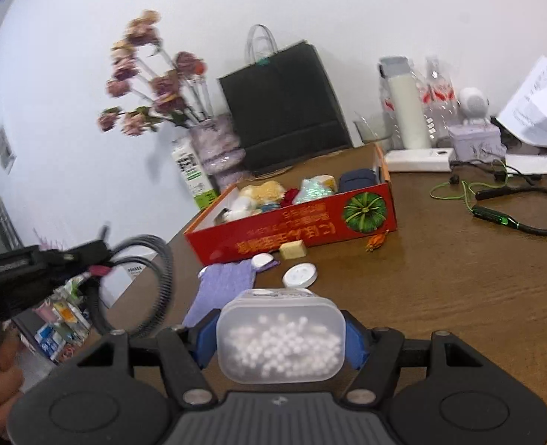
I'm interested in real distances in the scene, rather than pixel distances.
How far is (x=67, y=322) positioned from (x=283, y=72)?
83.44 inches

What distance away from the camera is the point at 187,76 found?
57.2 cm

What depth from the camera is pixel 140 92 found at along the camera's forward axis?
79.1 centimetres

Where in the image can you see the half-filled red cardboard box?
[317,228]

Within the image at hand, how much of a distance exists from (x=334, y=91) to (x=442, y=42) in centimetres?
31.5

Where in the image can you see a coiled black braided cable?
[160, 273]

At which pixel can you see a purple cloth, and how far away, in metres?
(224,290), 0.369 metres

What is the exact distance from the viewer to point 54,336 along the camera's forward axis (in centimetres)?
176.8

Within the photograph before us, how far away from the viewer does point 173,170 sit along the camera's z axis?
91.4cm

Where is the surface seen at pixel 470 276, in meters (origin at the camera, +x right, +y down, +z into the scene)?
(0.193, 0.048, 0.219)

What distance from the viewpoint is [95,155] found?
1005mm

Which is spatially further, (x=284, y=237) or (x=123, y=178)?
(x=123, y=178)

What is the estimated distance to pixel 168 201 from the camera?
988mm

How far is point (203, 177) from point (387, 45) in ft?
2.00

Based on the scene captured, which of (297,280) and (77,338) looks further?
(77,338)

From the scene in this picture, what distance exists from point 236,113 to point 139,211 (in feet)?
2.19

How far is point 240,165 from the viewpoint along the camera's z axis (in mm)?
732

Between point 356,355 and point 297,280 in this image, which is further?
point 297,280

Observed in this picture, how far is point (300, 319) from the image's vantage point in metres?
0.11

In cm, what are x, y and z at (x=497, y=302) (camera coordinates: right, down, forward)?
(19.7, 6.5, 17.8)
